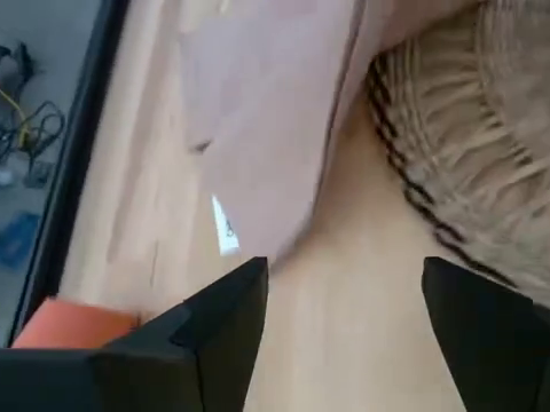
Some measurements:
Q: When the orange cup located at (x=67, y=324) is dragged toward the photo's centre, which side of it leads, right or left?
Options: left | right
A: right
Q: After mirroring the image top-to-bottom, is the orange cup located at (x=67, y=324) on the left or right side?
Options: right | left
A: left
